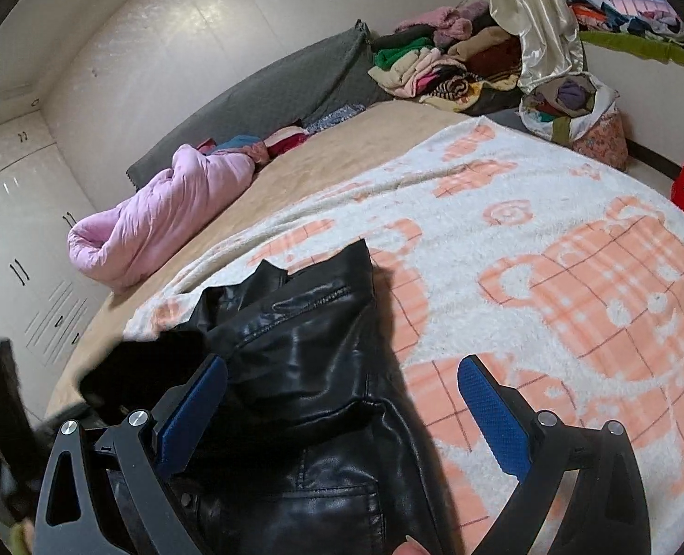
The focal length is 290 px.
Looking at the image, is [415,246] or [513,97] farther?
[513,97]

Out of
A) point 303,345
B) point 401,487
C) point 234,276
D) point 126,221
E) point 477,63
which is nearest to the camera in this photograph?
point 401,487

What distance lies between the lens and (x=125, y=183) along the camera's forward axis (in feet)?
6.42

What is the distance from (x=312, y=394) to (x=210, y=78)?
2357 mm

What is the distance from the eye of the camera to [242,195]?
1.14 m

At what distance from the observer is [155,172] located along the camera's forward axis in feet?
5.92

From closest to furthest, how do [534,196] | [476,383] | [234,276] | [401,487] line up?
[476,383]
[401,487]
[534,196]
[234,276]

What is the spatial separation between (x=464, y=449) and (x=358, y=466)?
0.07m

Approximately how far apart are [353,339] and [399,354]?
0.04 meters

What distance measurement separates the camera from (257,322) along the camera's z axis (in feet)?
0.95

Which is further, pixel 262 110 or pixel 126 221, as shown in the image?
pixel 262 110

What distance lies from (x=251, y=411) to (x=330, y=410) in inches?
2.90

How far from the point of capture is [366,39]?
4.689ft

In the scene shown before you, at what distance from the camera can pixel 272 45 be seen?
1.53 meters

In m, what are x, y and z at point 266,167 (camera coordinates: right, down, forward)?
(-0.399, -0.587, 1.406)

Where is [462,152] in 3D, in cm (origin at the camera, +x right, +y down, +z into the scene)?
(23.3, -24.4, 48.3)

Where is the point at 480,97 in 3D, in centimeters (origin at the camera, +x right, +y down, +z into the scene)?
(71.1, -92.9, 113.0)

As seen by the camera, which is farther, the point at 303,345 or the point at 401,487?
the point at 303,345

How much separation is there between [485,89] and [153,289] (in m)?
1.72

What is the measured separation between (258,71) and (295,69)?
306mm

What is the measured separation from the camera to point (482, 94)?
1.12 metres

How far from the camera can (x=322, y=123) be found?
1622mm

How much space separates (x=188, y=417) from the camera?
7.5cm
